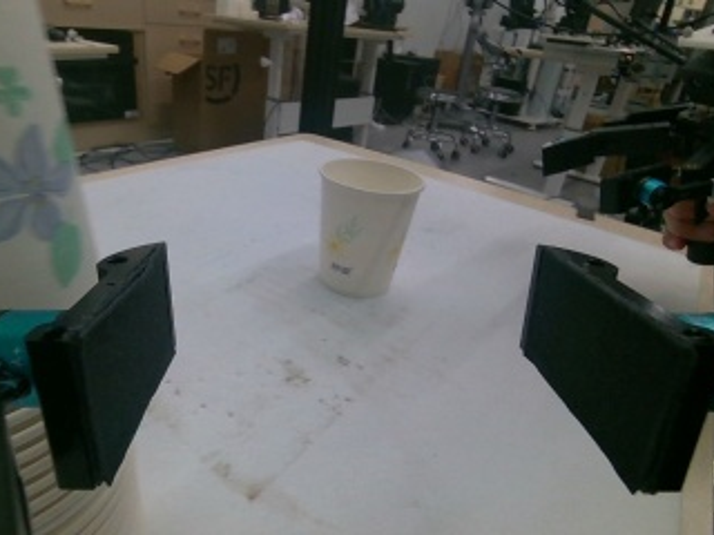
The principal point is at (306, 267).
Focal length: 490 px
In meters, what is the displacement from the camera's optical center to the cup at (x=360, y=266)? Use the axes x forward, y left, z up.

(0.322, -0.036, 0.000)

